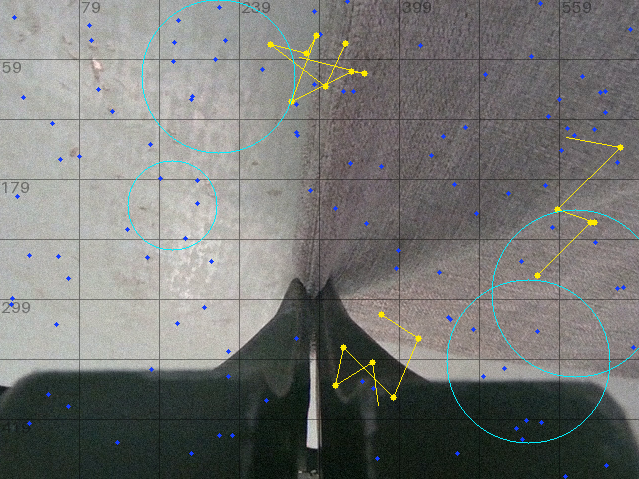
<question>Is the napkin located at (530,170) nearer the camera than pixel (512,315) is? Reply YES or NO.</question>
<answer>YES.</answer>
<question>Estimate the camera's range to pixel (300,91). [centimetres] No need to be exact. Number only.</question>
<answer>11</answer>
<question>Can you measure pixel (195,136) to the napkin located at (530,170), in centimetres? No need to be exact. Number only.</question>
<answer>9</answer>
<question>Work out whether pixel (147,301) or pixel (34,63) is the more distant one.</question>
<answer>pixel (147,301)</answer>
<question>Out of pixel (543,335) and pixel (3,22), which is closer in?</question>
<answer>pixel (3,22)</answer>
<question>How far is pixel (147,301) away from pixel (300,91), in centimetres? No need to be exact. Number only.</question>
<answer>11</answer>
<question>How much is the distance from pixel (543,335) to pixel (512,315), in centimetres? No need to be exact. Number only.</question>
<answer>2</answer>
